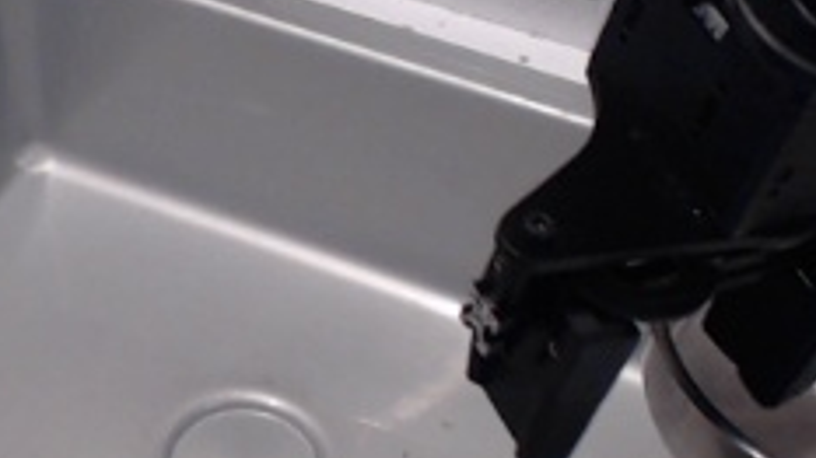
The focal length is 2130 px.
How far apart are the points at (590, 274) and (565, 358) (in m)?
0.015
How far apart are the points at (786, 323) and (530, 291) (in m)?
0.079
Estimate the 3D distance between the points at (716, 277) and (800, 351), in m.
0.040
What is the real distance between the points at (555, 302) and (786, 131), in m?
0.050
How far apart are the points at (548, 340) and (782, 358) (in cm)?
7.5
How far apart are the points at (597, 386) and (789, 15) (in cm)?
7.9
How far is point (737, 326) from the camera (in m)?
0.434
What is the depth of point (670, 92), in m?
0.368
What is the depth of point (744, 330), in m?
0.432
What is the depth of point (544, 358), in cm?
37.6
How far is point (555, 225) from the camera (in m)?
0.361
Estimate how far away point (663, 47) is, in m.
0.367
